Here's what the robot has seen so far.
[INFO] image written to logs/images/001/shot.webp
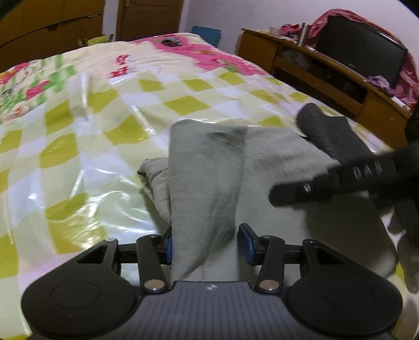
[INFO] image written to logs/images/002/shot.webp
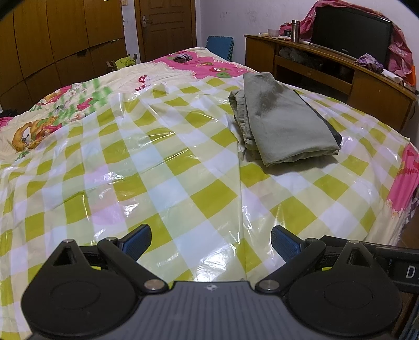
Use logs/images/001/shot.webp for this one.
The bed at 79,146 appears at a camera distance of 7.8 inches.
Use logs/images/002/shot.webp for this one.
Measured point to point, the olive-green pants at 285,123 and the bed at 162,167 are 9.7 inches apart.
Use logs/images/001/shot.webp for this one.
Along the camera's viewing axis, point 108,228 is 5.9 inches out.
